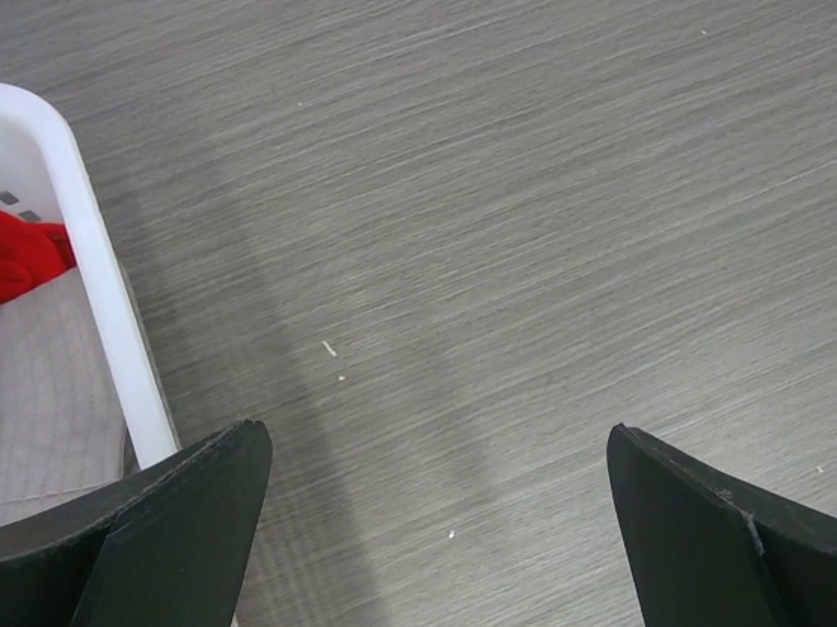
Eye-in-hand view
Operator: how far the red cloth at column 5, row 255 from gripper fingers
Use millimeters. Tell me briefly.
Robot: Straight-line range from the fingertips to the red cloth at column 5, row 255: 250 millimeters.
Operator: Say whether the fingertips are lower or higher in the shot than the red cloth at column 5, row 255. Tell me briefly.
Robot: The fingertips are lower in the shot.
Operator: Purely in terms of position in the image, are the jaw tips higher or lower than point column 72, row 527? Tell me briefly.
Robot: In the image, the jaw tips appear higher than point column 72, row 527.
